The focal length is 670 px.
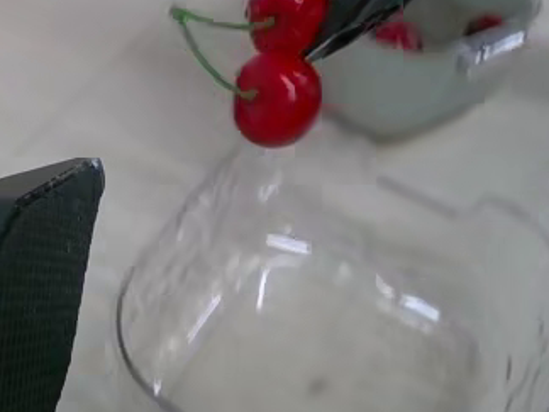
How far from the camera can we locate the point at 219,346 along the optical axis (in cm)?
30.3

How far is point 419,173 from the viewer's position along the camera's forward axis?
1.279 ft

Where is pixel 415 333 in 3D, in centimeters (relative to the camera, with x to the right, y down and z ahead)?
(6.7, 6.0, 32.6)

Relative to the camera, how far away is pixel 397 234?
14.17 inches

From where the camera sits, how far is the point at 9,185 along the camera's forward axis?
0.265ft

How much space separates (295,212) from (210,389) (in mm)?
106

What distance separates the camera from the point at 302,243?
1.136ft

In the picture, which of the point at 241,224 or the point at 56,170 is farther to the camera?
the point at 241,224

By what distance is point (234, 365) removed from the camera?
0.30 meters

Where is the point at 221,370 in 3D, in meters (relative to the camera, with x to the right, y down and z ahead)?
(-0.023, 0.070, 0.296)

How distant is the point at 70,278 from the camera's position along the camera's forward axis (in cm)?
8.7

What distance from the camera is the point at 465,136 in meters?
0.42

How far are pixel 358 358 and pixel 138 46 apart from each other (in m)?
0.24

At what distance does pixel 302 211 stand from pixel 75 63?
16.9 cm

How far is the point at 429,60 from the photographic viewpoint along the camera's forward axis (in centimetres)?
34.3

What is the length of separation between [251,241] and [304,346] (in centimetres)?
6.0

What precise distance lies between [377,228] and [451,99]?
3.69 inches

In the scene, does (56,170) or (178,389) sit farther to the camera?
(178,389)

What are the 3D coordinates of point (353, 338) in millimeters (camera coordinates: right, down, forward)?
(37, 61, 319)

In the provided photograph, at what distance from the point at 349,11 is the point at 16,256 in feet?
0.51
